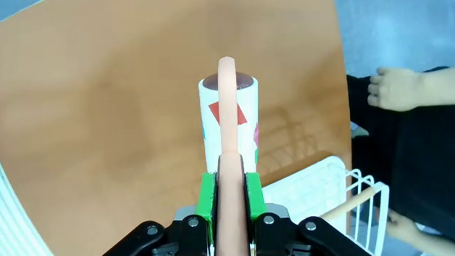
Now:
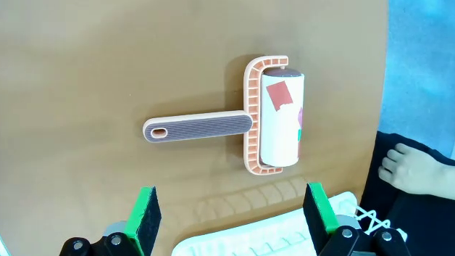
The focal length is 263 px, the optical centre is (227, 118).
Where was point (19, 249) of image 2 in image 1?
[62, 250]
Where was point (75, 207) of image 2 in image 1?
[100, 204]
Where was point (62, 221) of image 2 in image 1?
[92, 218]
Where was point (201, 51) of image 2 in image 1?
[166, 65]
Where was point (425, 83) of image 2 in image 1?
[427, 37]
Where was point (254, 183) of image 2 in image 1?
hidden
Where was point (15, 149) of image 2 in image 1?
[46, 167]
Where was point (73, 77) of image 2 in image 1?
[78, 106]
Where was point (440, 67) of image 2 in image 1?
[439, 18]
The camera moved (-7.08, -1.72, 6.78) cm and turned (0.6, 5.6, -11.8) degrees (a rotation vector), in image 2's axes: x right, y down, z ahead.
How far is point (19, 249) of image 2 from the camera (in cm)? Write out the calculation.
In image 1: (62, 250)
Lens distortion: too large to triangulate
Depth: about 24.8 cm
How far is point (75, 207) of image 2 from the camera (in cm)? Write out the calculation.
In image 1: (100, 204)
Lens distortion: too large to triangulate
Depth: about 26.4 cm
